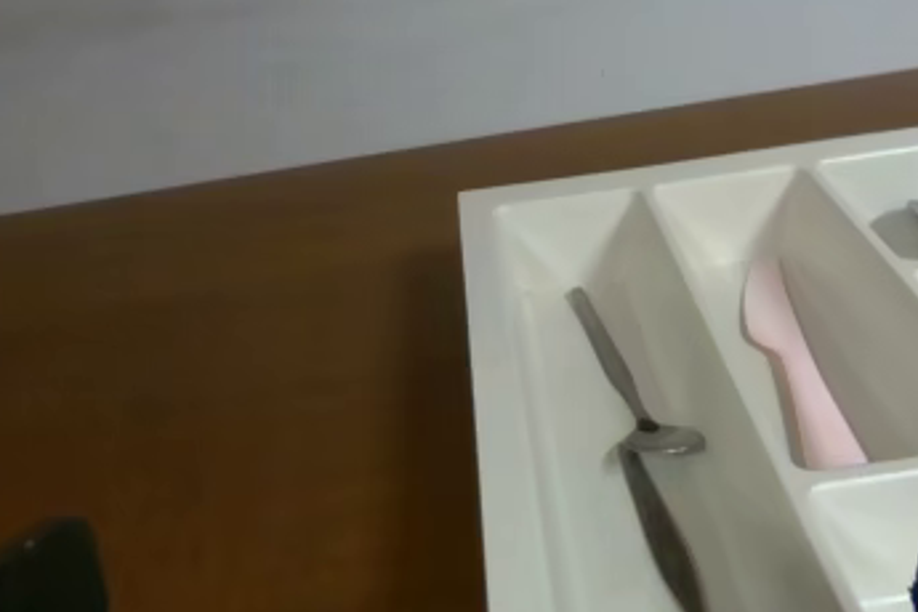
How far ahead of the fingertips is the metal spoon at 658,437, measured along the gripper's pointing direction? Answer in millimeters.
~202mm.
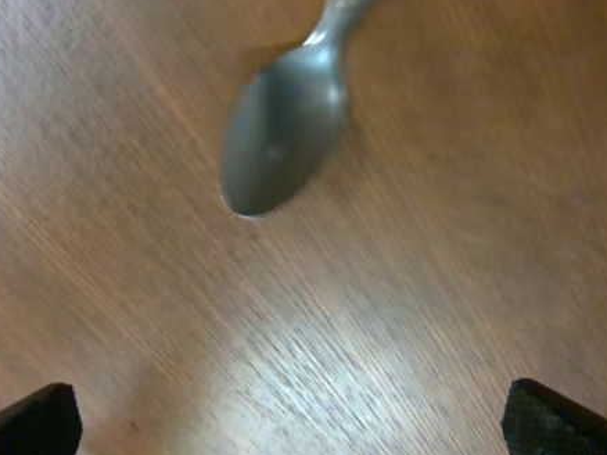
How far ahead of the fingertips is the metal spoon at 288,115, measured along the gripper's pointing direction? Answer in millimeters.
~55mm.
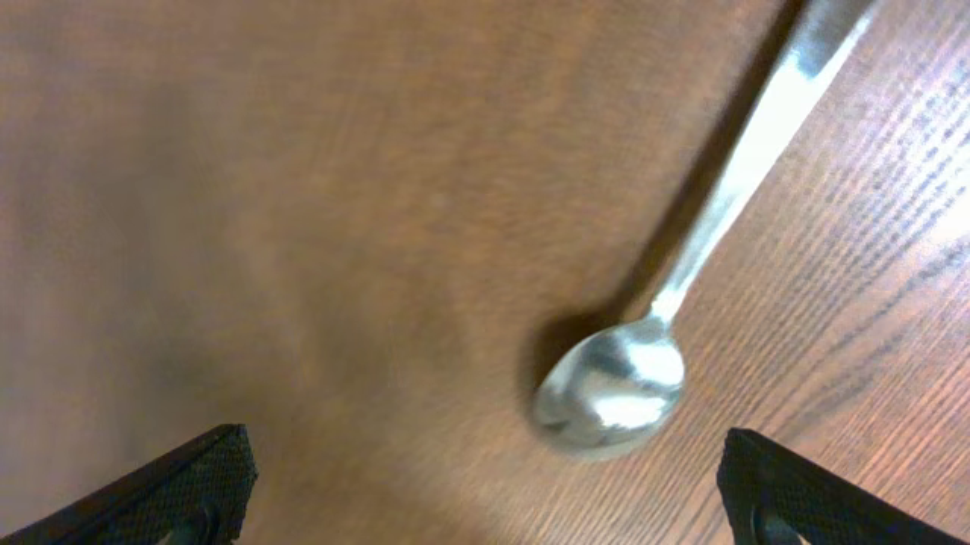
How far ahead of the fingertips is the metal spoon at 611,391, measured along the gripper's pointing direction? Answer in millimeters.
~70mm.
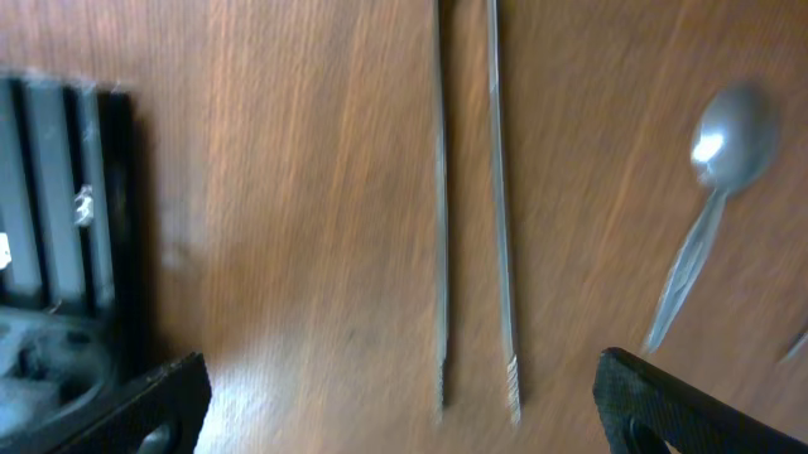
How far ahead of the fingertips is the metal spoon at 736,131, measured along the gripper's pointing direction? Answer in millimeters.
~106mm.
